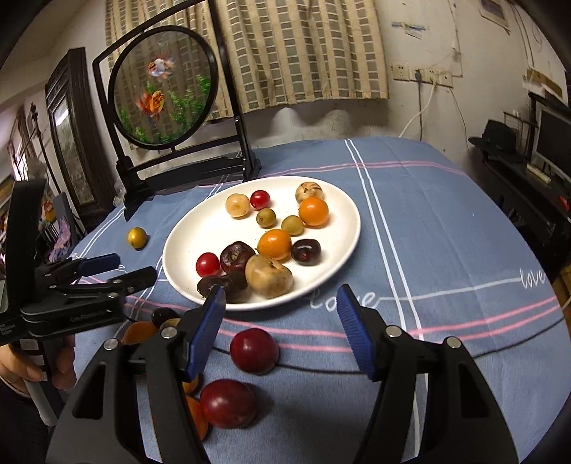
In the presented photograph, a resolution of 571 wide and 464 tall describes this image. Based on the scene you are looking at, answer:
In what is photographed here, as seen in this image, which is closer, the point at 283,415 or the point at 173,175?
the point at 283,415

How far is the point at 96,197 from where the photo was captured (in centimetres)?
113.1

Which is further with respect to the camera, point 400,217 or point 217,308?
point 400,217

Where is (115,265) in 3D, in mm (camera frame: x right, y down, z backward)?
(-196, 38, -201)

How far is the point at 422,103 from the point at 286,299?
1.116 metres

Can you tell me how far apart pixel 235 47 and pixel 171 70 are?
0.575 meters

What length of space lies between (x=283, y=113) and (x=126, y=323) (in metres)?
1.031

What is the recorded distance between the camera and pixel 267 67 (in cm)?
78.5

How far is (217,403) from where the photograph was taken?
110mm

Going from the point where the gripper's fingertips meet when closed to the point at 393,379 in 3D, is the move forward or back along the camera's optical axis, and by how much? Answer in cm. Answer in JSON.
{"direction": "back", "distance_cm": 7.8}

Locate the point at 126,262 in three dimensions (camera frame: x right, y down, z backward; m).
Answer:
(-0.272, 0.052, -0.310)

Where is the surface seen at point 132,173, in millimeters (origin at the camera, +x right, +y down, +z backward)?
(-407, -160, -477)

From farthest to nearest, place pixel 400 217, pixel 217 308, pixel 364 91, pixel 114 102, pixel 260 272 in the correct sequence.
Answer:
pixel 364 91 → pixel 114 102 → pixel 400 217 → pixel 260 272 → pixel 217 308

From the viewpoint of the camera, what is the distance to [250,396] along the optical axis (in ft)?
0.401

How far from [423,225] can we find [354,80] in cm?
77.4

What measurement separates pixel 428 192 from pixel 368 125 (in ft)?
2.588

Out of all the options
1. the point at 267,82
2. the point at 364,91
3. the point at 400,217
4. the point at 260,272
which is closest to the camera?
the point at 260,272

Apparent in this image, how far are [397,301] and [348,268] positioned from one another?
0.066 meters

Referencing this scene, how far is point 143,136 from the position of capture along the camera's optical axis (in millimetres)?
412

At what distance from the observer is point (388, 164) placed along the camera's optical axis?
37.3cm

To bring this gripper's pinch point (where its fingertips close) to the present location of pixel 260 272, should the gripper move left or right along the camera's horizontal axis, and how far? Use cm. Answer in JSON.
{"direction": "left", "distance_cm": 2.1}

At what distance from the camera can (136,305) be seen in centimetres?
23.3

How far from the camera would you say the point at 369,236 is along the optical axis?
251mm

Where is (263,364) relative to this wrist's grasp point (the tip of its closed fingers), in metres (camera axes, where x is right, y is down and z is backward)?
(-0.016, 0.063, -0.014)

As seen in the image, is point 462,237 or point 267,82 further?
point 267,82

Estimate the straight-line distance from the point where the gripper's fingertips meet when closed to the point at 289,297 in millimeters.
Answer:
50

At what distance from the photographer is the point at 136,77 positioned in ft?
1.033
